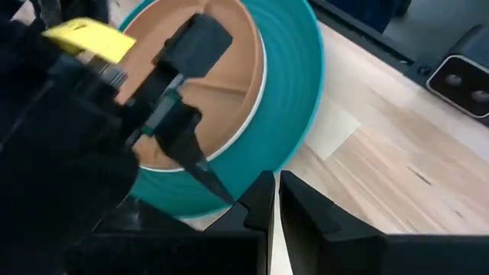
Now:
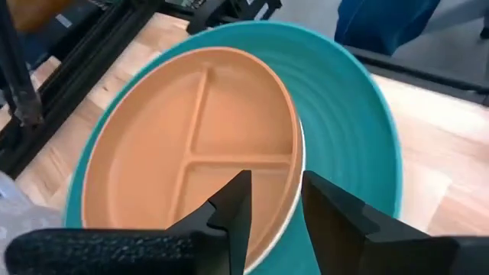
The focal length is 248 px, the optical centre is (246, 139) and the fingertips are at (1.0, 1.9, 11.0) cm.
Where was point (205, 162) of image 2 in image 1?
[194, 83]
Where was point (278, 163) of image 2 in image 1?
[238, 90]
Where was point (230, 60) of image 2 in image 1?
[222, 1]
